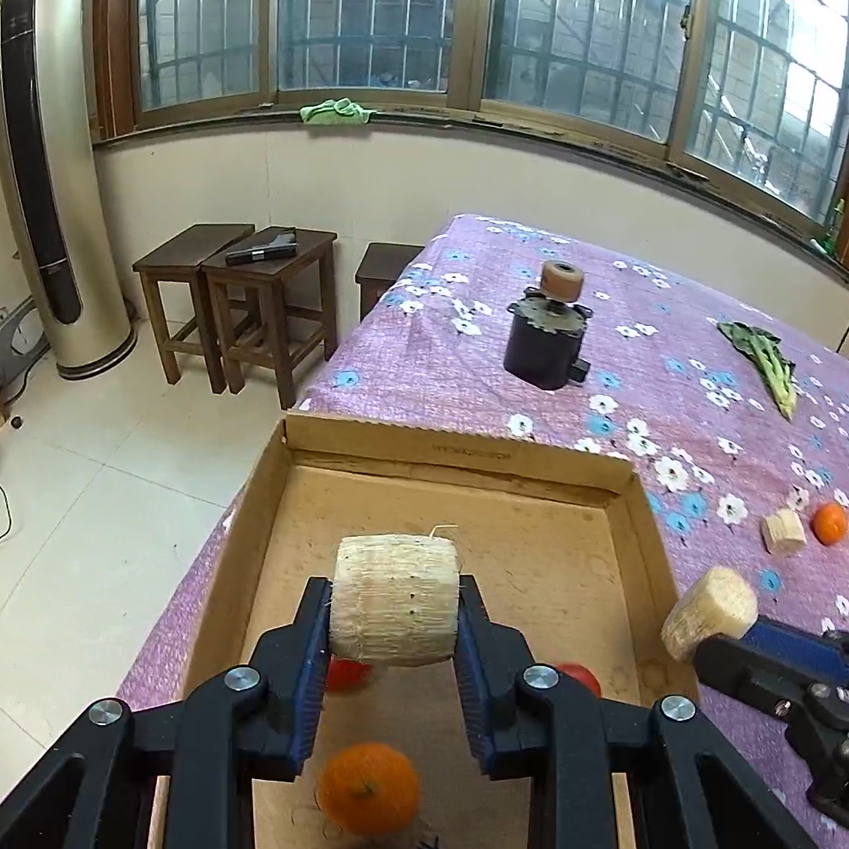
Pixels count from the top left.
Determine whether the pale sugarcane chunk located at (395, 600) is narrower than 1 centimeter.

Nope

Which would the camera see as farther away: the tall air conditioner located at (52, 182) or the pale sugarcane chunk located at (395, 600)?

The tall air conditioner

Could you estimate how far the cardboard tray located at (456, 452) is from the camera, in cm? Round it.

24 centimeters

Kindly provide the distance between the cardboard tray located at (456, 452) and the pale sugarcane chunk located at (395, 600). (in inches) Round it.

6 inches

